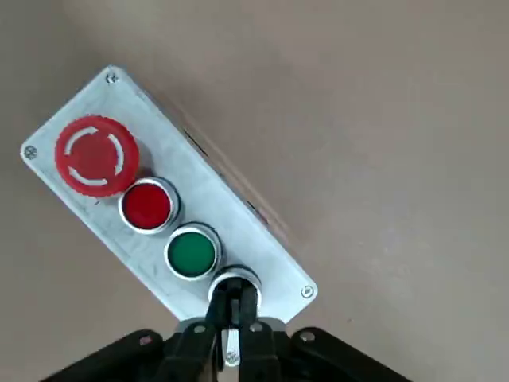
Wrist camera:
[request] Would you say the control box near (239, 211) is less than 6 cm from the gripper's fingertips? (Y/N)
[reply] Y.
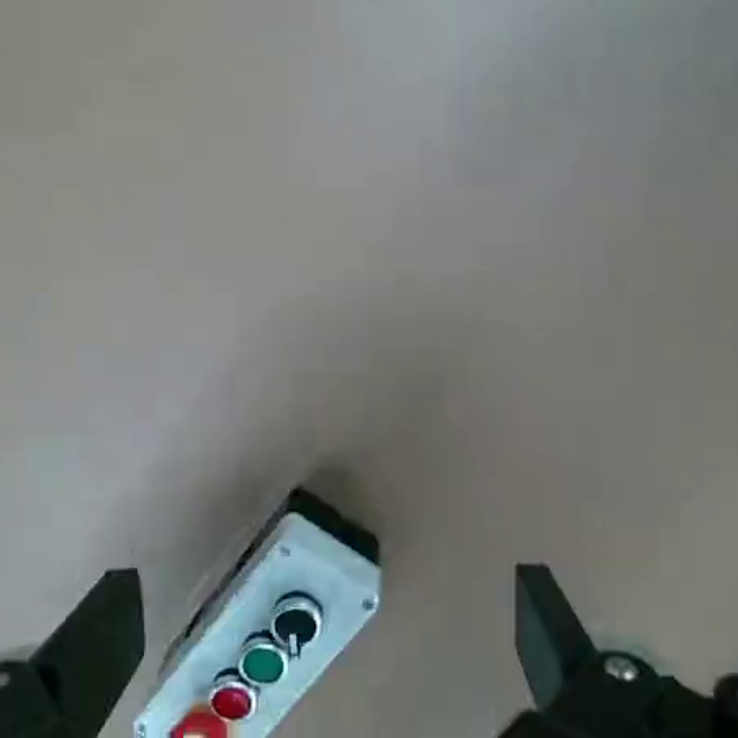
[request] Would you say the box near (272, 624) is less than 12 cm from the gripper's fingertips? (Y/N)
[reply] N.
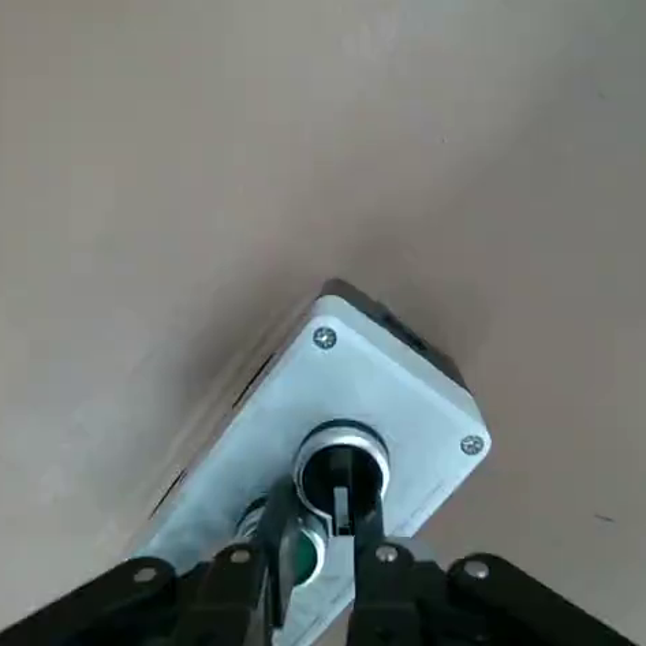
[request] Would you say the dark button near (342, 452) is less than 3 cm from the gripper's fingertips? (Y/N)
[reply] Y.
